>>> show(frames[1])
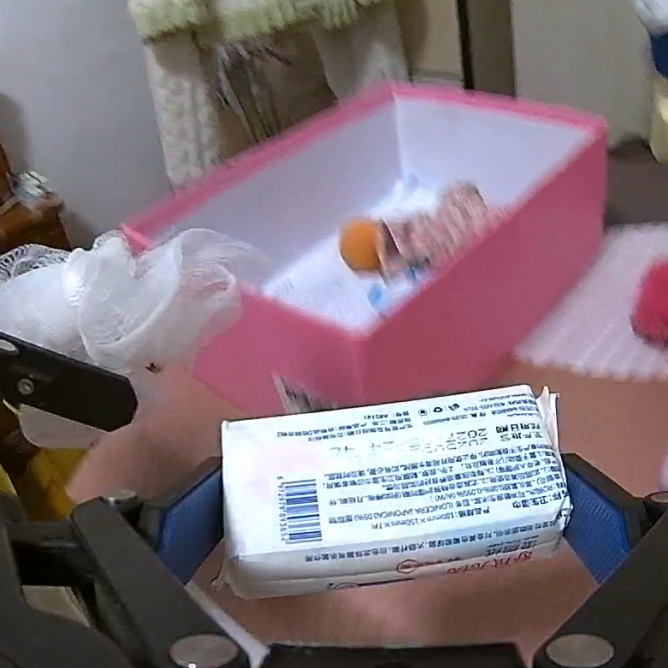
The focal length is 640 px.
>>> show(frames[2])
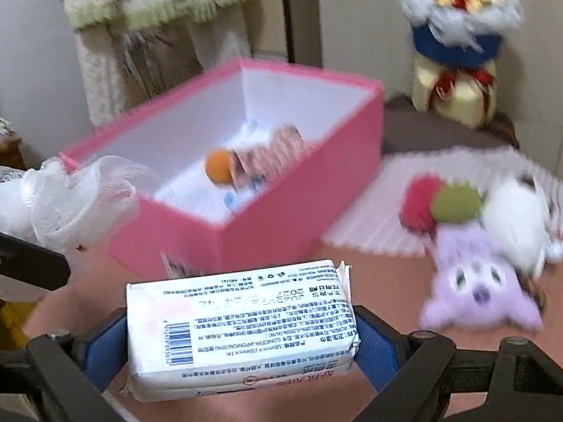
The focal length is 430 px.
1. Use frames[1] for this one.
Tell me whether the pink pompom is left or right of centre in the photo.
Right.
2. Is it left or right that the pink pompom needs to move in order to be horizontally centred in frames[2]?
Left.
